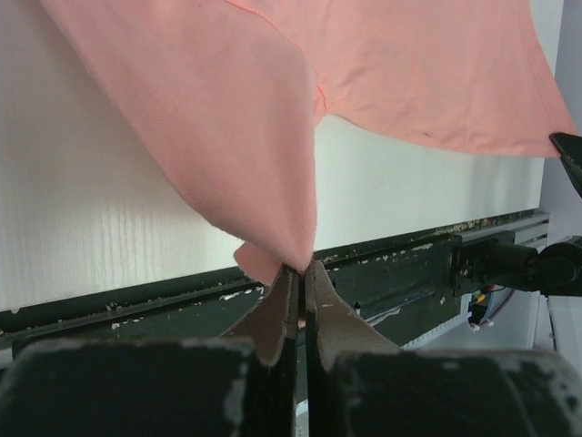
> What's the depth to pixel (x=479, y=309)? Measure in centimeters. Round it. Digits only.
57
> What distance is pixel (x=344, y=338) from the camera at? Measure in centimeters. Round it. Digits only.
8
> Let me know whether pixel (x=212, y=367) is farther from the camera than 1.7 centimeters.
Yes
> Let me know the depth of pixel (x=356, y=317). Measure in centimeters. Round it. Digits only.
9
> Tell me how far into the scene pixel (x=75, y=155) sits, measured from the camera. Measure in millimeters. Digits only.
206
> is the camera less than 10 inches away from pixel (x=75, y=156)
Yes
